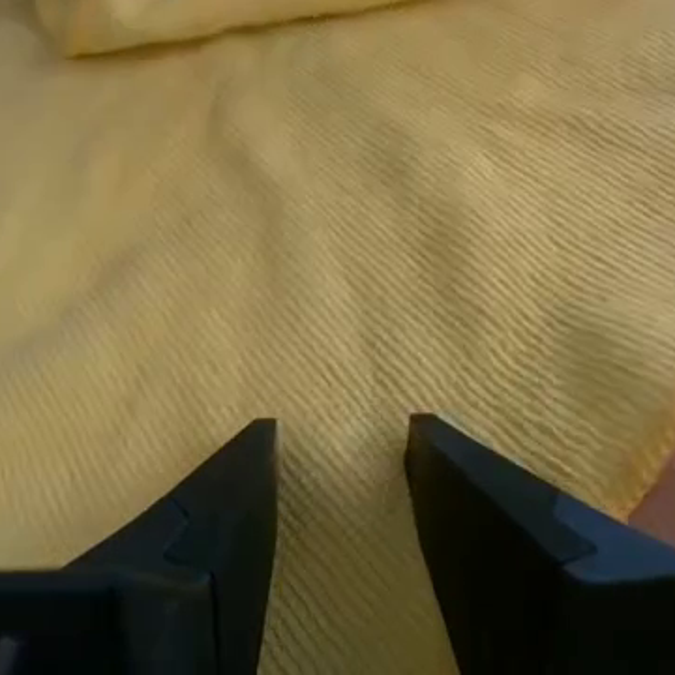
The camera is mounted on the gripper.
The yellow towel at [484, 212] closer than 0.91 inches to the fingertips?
no

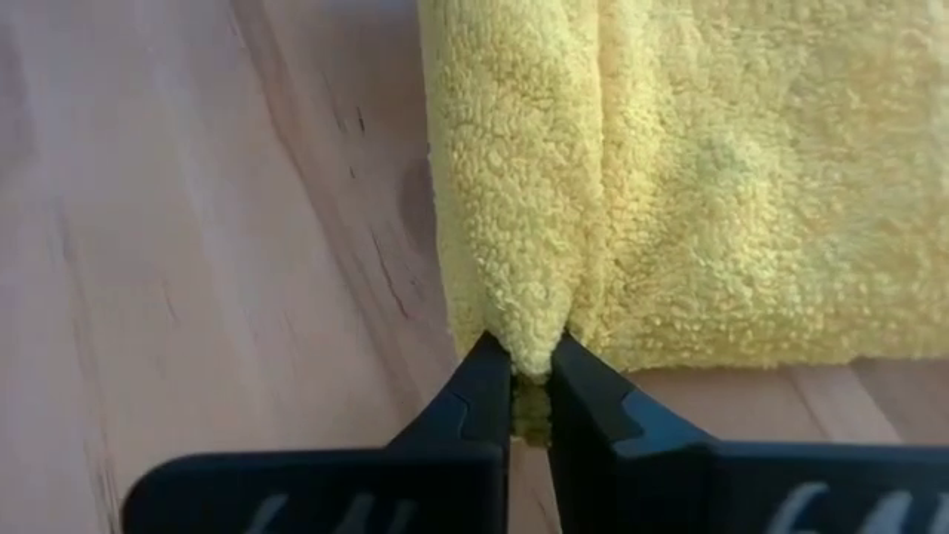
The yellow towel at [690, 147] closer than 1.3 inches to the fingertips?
no

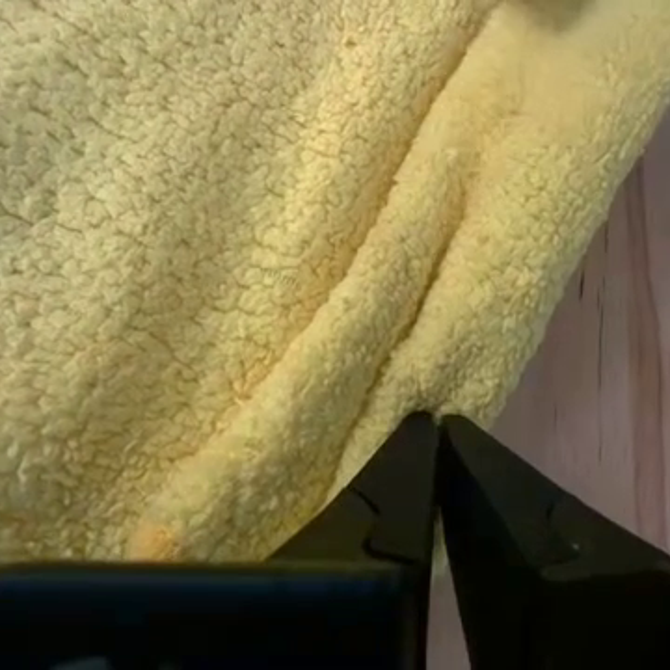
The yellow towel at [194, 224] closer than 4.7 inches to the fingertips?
yes

